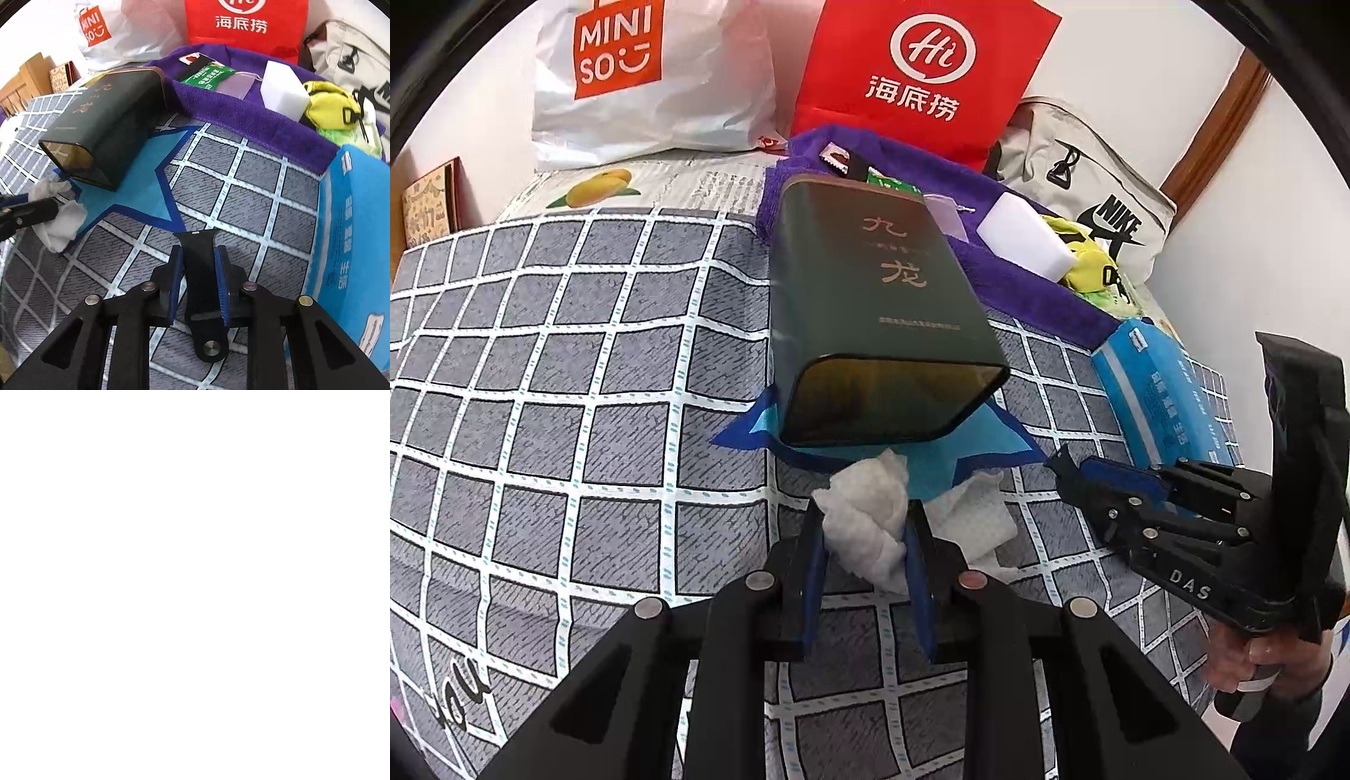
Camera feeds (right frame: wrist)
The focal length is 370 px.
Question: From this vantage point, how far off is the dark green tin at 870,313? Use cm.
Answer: 11.4 centimeters

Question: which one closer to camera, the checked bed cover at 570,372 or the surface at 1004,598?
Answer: The surface at 1004,598

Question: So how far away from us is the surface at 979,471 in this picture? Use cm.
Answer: 17.2 centimeters

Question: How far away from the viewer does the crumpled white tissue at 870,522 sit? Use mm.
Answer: 104 millimeters

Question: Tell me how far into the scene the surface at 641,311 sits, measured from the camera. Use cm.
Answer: 15.0 centimeters

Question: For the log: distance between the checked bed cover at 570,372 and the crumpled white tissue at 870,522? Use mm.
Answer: 146 millimeters

